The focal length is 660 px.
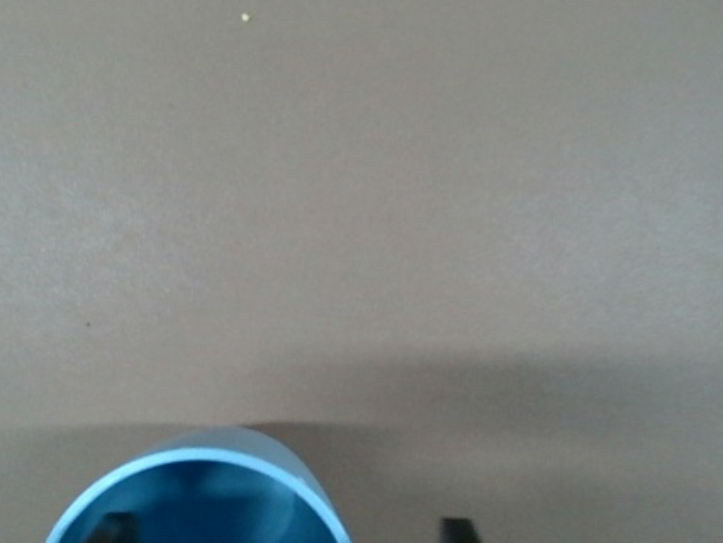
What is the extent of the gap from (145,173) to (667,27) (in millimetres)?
219

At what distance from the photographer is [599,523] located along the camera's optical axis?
26.5 centimetres

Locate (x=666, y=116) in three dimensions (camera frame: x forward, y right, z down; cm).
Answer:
(28.0, 12.5, -6.3)

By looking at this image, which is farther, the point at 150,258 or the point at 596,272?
the point at 596,272

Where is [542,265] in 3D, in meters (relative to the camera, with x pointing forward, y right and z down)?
(0.269, 0.072, -0.002)

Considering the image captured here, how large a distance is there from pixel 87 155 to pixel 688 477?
10.75 inches

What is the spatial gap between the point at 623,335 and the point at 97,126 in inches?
8.81

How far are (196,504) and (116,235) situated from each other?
0.356ft

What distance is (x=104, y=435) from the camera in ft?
0.795

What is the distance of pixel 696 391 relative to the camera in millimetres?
274

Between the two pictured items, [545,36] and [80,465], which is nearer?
[80,465]

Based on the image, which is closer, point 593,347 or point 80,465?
point 80,465

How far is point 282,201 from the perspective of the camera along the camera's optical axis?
0.257 metres

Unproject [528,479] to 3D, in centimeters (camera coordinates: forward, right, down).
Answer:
(26.3, 6.7, 8.4)

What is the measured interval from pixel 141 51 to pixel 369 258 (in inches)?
4.64

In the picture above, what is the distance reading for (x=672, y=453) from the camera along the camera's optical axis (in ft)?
0.890

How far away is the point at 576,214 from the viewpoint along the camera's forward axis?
27.2 cm

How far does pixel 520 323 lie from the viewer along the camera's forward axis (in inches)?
10.48

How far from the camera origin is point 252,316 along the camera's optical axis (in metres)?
0.253

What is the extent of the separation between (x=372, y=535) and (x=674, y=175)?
19.1 centimetres

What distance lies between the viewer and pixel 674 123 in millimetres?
280
